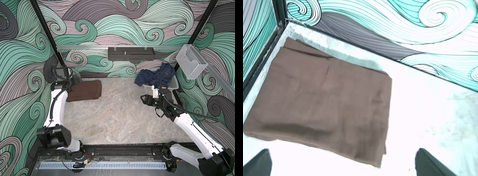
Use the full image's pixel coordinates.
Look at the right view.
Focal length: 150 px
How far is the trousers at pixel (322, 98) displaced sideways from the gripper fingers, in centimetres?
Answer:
5.2 cm to the left to line up with the trousers at pixel (322, 98).
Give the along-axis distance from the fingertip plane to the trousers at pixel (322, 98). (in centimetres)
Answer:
26.4 cm.
